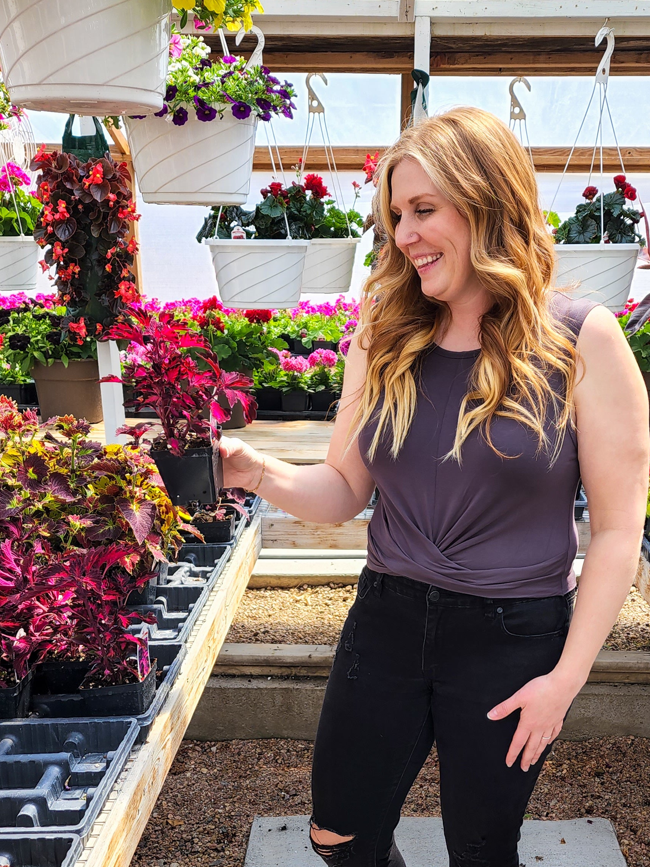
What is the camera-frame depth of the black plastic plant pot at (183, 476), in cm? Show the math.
Edges: (153, 460), (221, 460)
True size across the line of sight ≈ 14.4 cm
Size in pixels = 221 - 153 = 68 px
Focal length ≈ 1010 px
Depth = focal length * true size / size in pixels = 1010 * 14.4 / 68 = 213.9 cm
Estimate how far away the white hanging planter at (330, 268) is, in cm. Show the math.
Edges: (301, 291), (359, 239)
True size across the line of sight ≈ 27.5 cm
Size in pixels = sqrt((359 - 301)^2 + (291 - 239)^2) = 78 px
Depth = focal length * true size / size in pixels = 1010 * 27.5 / 78 = 356.1 cm
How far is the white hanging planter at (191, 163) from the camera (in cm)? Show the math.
Edges: (131, 155), (253, 155)
True size across the line of sight ≈ 28.0 cm
Size in pixels = 253 - 131 = 122 px
Depth = focal length * true size / size in pixels = 1010 * 28.0 / 122 = 231.8 cm
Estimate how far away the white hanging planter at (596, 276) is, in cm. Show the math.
Edges: (555, 276), (633, 276)
True size across the line of sight ≈ 21.6 cm
Size in pixels = 633 - 555 = 78 px
Depth = focal length * true size / size in pixels = 1010 * 21.6 / 78 = 279.7 cm
